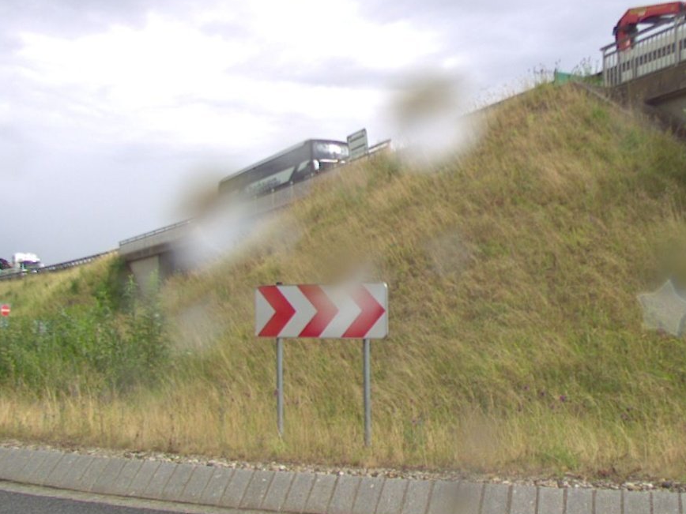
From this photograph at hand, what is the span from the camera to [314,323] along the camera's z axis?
7.61m

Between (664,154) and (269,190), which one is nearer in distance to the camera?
(664,154)

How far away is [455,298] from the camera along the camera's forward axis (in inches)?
436

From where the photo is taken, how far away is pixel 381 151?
76.3 ft

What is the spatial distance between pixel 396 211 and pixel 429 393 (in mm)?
7031

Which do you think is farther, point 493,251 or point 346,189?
point 346,189

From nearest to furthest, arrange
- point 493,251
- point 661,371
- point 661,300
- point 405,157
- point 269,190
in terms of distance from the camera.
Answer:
point 661,371
point 661,300
point 493,251
point 405,157
point 269,190

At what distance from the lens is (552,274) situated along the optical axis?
11207 mm

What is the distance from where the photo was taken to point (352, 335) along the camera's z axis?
7.31 meters

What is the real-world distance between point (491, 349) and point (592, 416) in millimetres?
1907

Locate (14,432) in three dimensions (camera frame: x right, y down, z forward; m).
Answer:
(-3.50, 1.84, 8.67)

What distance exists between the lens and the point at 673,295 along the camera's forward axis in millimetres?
10155

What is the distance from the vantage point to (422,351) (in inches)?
407

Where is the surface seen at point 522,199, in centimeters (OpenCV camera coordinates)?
(308, -95, 1332)

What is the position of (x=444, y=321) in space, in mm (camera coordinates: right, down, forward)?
(1417, 877, 10859)

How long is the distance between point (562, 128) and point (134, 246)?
47.7m

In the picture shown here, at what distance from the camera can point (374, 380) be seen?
10.0 m

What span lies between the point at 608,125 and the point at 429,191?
366 cm

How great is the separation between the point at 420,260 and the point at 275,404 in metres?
3.84

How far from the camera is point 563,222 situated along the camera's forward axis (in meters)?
12.3

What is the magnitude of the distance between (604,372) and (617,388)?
0.29 meters

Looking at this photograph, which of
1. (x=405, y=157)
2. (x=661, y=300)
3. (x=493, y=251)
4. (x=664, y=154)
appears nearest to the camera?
(x=661, y=300)
